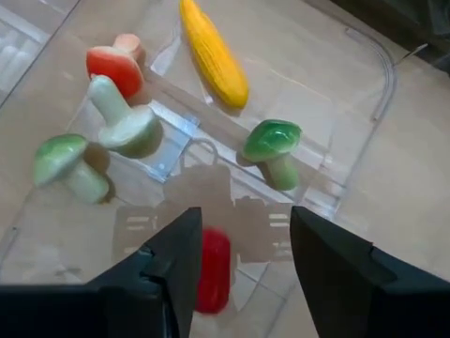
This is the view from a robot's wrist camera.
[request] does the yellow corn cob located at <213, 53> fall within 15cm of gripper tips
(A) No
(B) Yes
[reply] B
